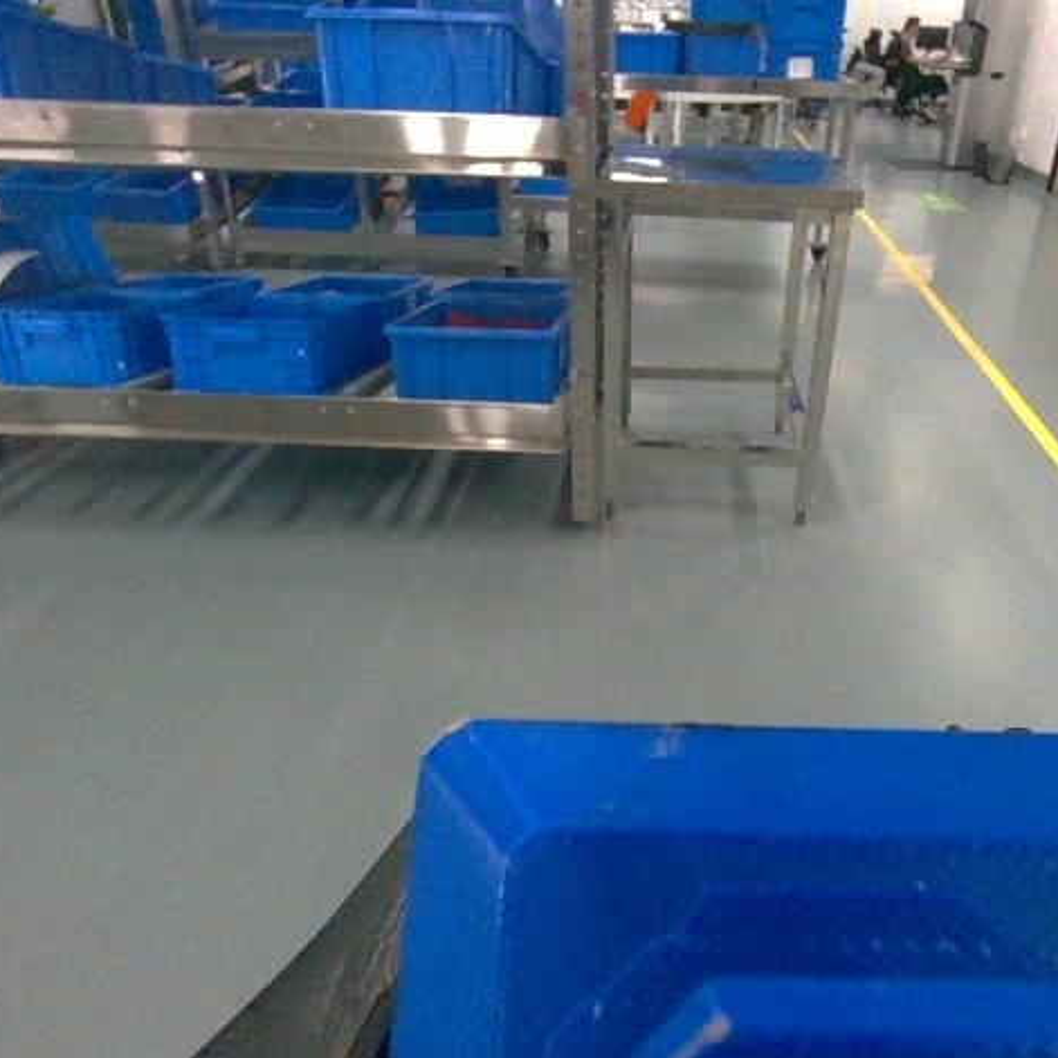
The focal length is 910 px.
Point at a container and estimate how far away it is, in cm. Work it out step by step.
Location: (443, 360)
Edges: (391, 345), (566, 351)
Apparent size = sqrt((566 - 391)^2 + (351 - 345)^2) = 175 px
Actual size: about 36.4 cm
Depth = focal length * actual size / apparent size = 910 * 36.4 / 175 = 189.3 cm
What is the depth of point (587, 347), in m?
1.974
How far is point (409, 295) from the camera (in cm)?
245.6
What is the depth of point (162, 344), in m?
2.118
